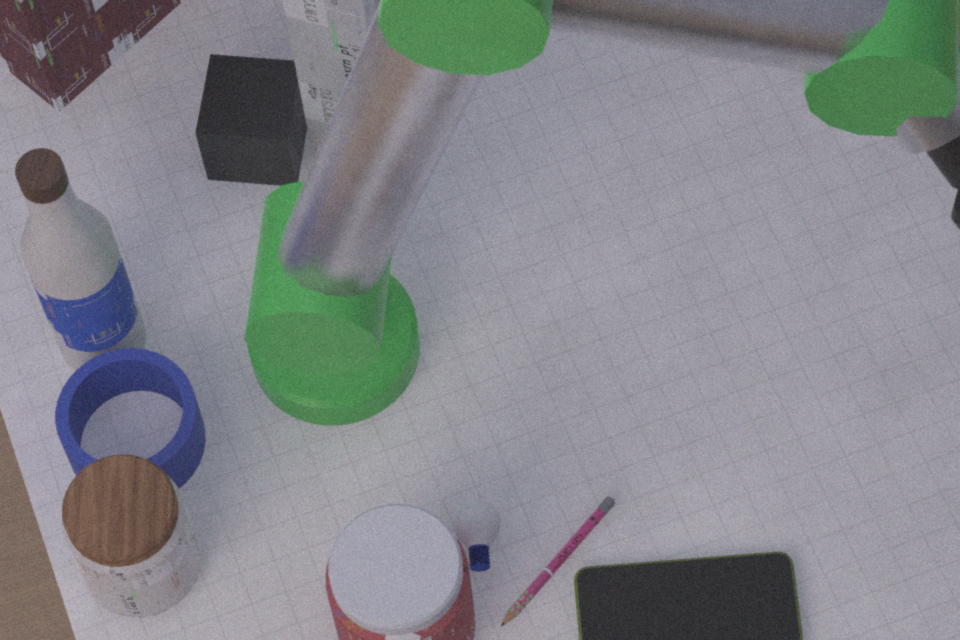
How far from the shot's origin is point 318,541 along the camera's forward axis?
69.42 inches

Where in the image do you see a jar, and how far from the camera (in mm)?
[130,536], 1662 mm

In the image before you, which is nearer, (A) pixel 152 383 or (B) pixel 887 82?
(B) pixel 887 82

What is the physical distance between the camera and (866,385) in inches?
70.77

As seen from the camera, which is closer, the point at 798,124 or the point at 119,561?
the point at 119,561

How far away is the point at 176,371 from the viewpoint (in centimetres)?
177.1

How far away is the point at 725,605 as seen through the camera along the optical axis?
5.648 feet

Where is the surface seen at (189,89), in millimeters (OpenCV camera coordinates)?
(-210, -167, 1929)

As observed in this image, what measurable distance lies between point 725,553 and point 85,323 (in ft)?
1.464

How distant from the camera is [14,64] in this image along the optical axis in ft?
6.292

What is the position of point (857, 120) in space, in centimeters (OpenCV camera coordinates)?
(22.3, -11.8, 157.5)

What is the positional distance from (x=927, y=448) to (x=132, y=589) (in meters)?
0.531

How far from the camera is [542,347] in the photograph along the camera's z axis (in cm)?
182.1

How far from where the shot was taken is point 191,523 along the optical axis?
1725mm

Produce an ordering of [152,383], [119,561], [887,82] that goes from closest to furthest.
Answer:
1. [887,82]
2. [119,561]
3. [152,383]

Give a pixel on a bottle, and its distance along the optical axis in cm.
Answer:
(75,264), 169.4 cm

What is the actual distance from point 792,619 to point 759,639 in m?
0.026

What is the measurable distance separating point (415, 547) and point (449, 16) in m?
0.408

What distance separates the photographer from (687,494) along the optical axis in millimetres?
1767
